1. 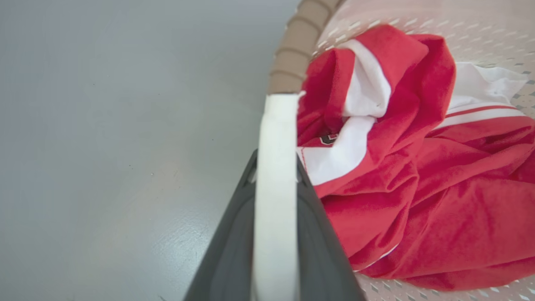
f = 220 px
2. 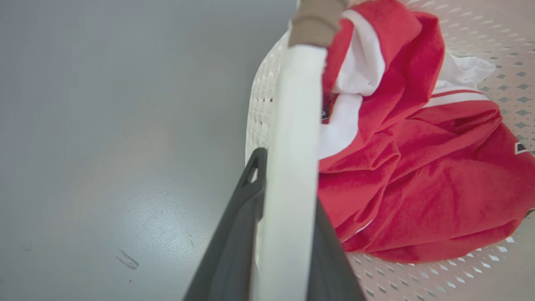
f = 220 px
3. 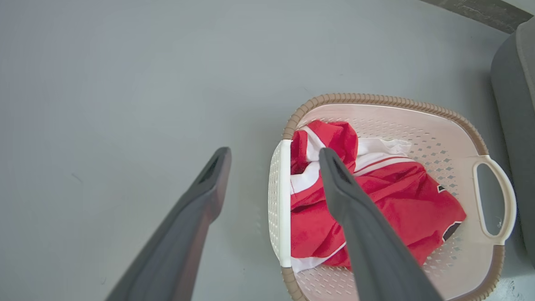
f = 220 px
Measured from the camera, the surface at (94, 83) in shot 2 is 174 mm away.
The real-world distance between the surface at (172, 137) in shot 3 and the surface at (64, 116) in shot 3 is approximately 147 mm.
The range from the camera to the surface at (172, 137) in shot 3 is 328 mm.
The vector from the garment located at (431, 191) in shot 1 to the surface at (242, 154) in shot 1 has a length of 154 mm.
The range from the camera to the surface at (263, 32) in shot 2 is 205 mm.
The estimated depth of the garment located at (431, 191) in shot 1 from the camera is 165 mm.
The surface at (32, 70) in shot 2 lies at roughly 159 mm from the camera.
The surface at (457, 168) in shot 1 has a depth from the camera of 167 mm.
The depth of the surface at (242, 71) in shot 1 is 199 mm.
